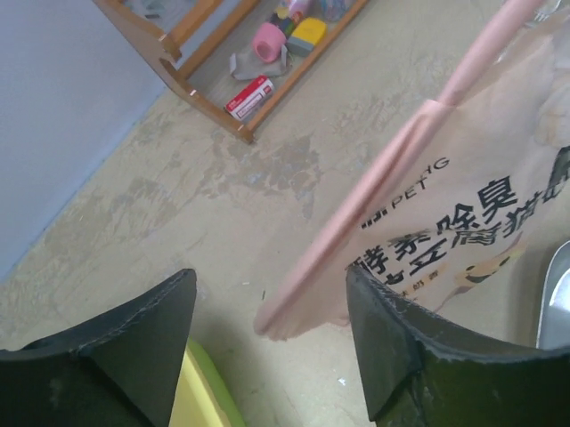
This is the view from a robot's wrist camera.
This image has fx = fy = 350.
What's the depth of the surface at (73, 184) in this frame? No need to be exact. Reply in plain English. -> The surface at (73, 184) sits 55 centimeters from the camera.
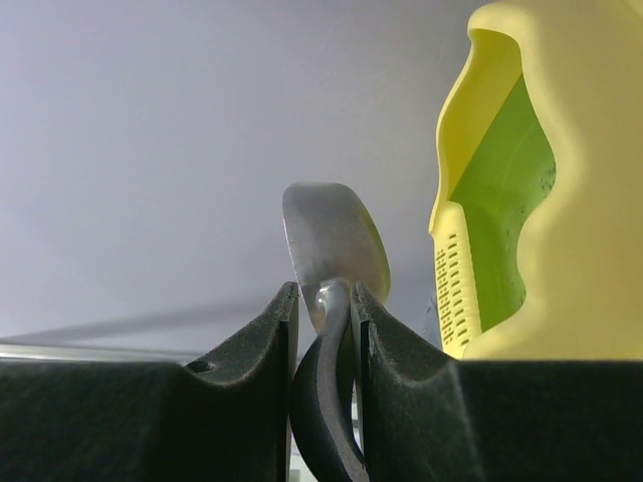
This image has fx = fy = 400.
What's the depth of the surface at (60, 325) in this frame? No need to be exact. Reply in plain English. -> The surface at (60, 325) sits 84 centimeters from the camera.
